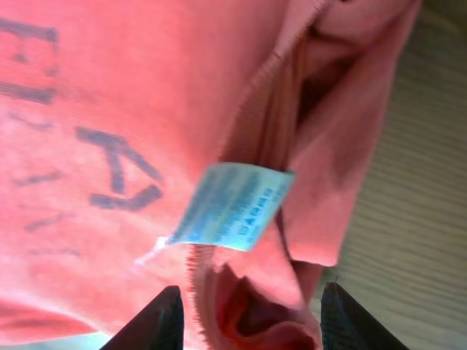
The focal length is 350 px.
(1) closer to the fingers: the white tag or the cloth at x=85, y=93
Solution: white tag
